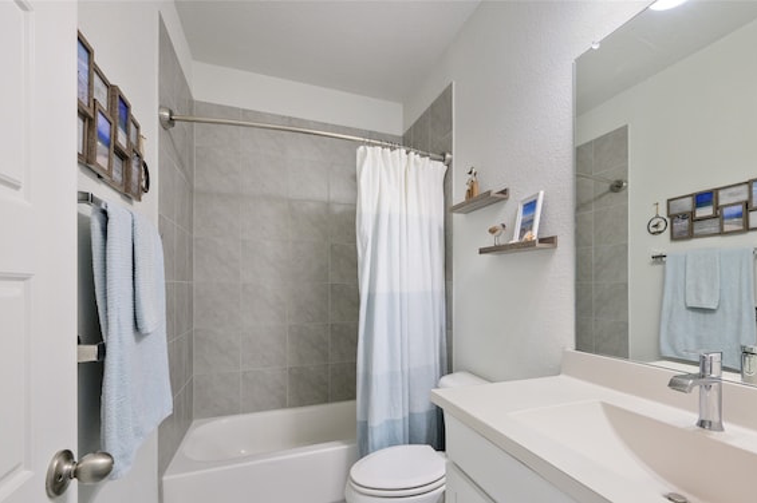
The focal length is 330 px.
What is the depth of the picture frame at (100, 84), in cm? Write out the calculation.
Edge pixels: (96, 63), (106, 110)
True size ≈ 13.2 cm
Size in pixels = √((106 - 96)² + (110 - 63)²) = 48 px
Depth = focal length · true size / size in pixels = 330 · 13.2 / 48 = 90.8 cm
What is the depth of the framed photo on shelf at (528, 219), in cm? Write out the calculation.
Edge pixels: (532, 195), (524, 241)
True size ≈ 18.3 cm
Size in pixels = √((532 - 524)² + (241 - 195)²) = 47 px
Depth = focal length · true size / size in pixels = 330 · 18.3 / 47 = 128.5 cm
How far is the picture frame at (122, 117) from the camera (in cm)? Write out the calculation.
Edge pixels: (119, 88), (125, 149)
True size ≈ 19.1 cm
Size in pixels = √((125 - 119)² + (149 - 88)²) = 61 px
Depth = focal length · true size / size in pixels = 330 · 19.1 / 61 = 103.3 cm
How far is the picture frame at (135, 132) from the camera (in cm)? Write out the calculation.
Edge pixels: (133, 114), (134, 147)
True size ≈ 11.5 cm
Size in pixels = √((134 - 133)² + (147 - 114)²) = 33 px
Depth = focal length · true size / size in pixels = 330 · 11.5 / 33 = 115.0 cm
